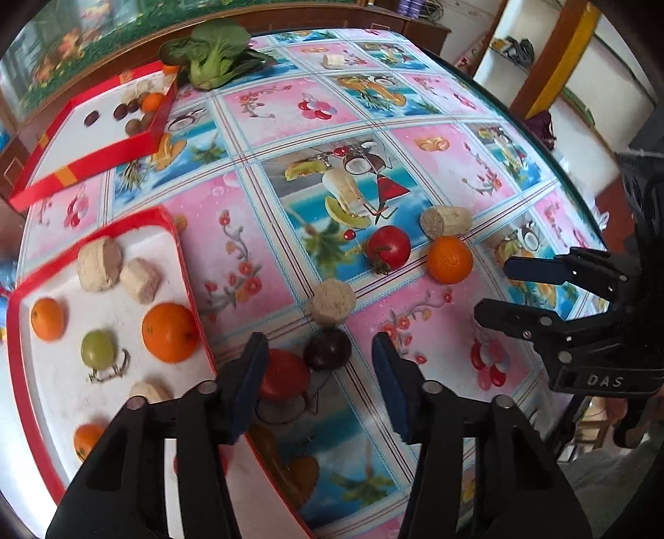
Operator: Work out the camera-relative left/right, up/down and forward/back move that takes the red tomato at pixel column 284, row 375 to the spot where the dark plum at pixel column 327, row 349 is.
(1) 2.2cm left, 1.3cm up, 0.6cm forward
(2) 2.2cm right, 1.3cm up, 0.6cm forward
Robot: (2) 2.2cm right, 1.3cm up, 0.6cm forward
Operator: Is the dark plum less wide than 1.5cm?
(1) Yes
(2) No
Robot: (2) No
